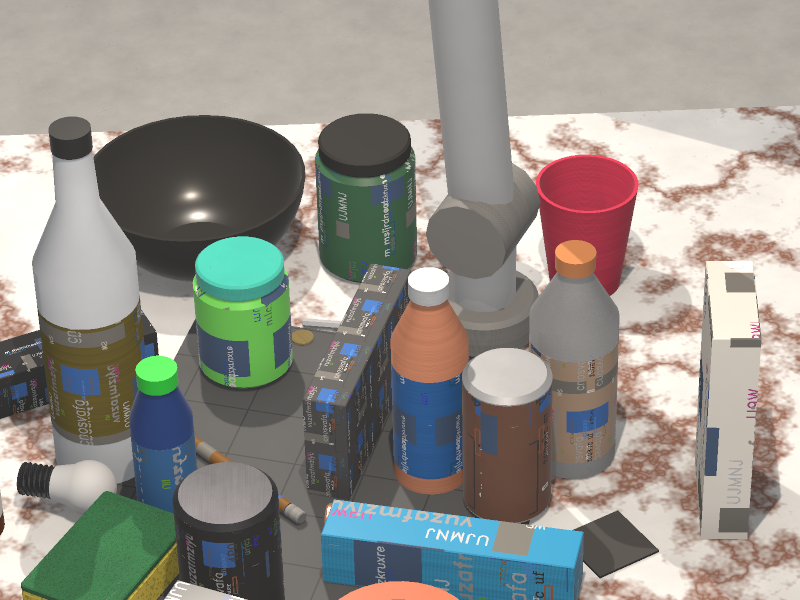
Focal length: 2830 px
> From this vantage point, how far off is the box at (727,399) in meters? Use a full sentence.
From where the picture was taken, the box at (727,399) is about 2.01 m away.
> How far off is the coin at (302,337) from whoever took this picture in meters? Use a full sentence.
From the viewpoint of this photo, the coin at (302,337) is 2.29 m away.
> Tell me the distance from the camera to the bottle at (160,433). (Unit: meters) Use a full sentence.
From the lens, the bottle at (160,433) is about 2.04 m away.
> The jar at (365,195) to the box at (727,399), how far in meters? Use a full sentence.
The Euclidean distance from the jar at (365,195) to the box at (727,399) measures 0.41 m.
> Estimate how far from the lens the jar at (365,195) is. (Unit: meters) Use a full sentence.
The estimated depth of the jar at (365,195) from the camera is 2.29 m.
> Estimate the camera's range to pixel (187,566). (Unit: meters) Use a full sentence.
In this image, the depth of pixel (187,566) is roughly 1.98 m.
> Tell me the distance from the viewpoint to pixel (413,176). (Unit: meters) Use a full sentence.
The distance from the camera to pixel (413,176) is 2.32 m.
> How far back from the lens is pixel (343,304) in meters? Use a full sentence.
The camera sees pixel (343,304) at a depth of 2.33 m.
